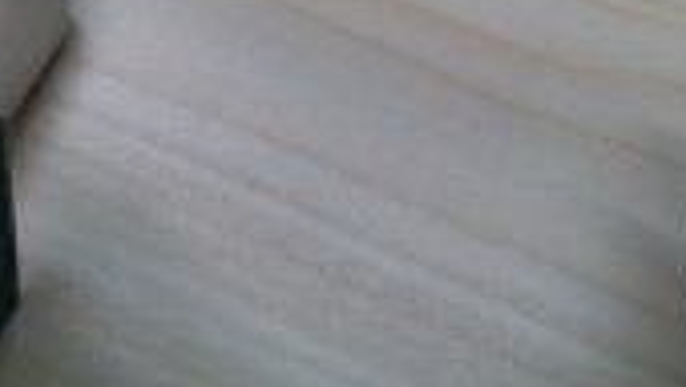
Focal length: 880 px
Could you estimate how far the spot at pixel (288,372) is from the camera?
About 10.2 cm from the camera.
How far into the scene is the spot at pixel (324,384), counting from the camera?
Looks like 10.1 cm.
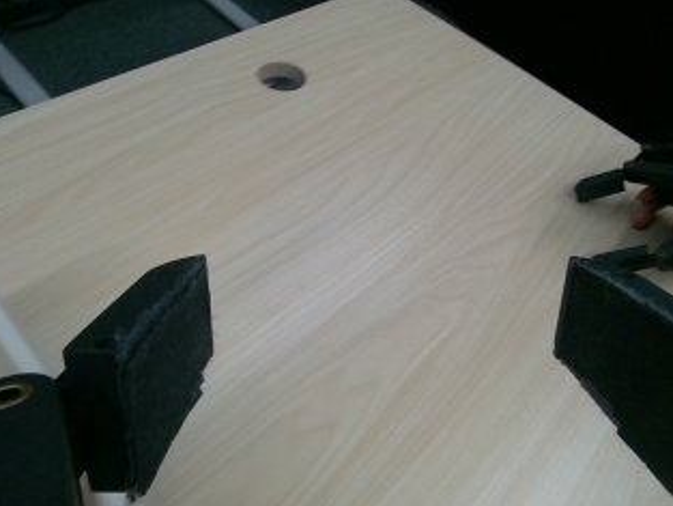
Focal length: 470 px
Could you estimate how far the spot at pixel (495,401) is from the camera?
About 31.0 cm from the camera.
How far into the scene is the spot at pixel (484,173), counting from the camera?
Looks like 43.8 cm.
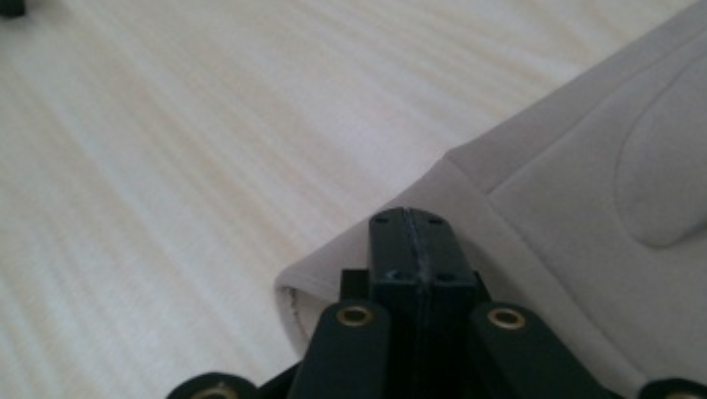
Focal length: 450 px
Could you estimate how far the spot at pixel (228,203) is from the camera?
About 13.4 cm from the camera.
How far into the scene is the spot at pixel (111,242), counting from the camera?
Looks like 13.4 cm.
